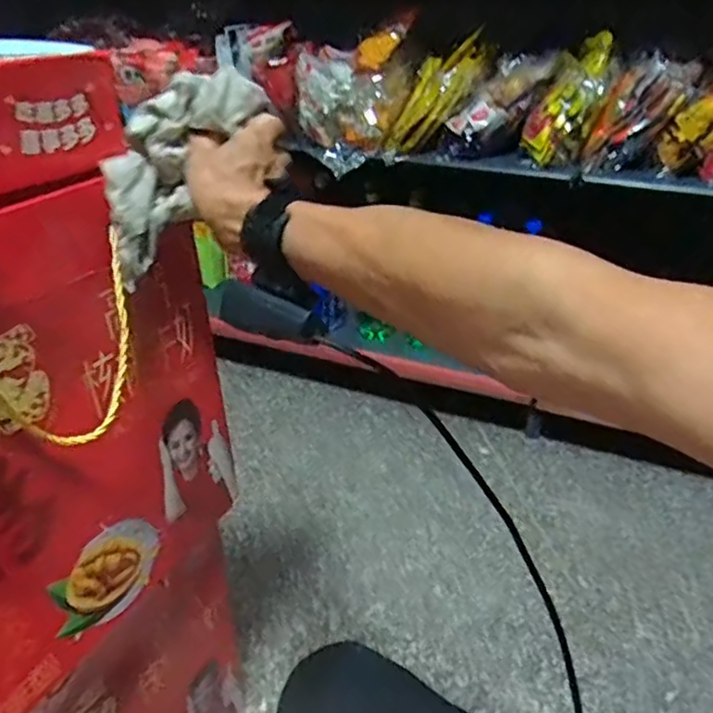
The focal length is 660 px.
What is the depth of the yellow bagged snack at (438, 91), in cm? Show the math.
Opposite edges: (481, 39), (382, 150)
Real size: about 29.3 cm
Apparent size = sqrt((481 - 382)^2 + (150 - 39)^2) = 149 px
Depth = focal length * real size / apparent size = 660 * 29.3 / 149 = 129.8 cm
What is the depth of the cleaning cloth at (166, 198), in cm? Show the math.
Opposite edges: (262, 88), (124, 284)
Real size: about 18.5 cm
Apparent size = sqrt((262 - 124)^2 + (284 - 88)^2) = 240 px
Depth = focal length * real size / apparent size = 660 * 18.5 / 240 = 50.9 cm
